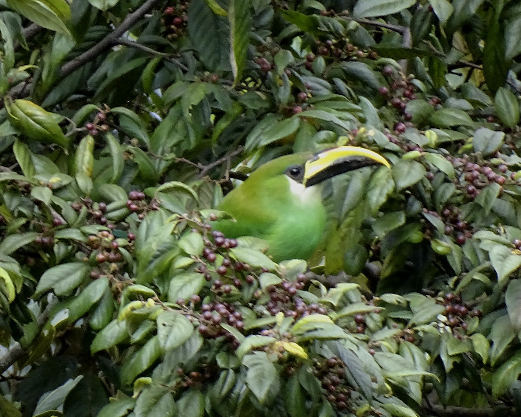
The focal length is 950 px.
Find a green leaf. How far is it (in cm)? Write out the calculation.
Position in the image: (494, 51)
Endpoints: (494, 91), (495, 4)
Size in the image = √((495 - 494)² + (91 - 4)²) = 87 px
Actual size ≈ 7.1 cm
Distance from the camera = focal length × actual size / size in the image = 950 × 7.1 / 87 = 77.5 cm
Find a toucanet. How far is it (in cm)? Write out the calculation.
Position in the image: (289, 199)
Endpoints: (228, 237), (367, 149)
Size in the image = √((367 - 228)² + (237 - 149)²) = 165 px
Actual size ≈ 14.8 cm
Distance from the camera = focal length × actual size / size in the image = 950 × 14.8 / 165 = 85.2 cm
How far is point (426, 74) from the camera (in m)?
0.88
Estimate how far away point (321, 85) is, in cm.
79.3
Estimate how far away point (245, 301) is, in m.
0.62
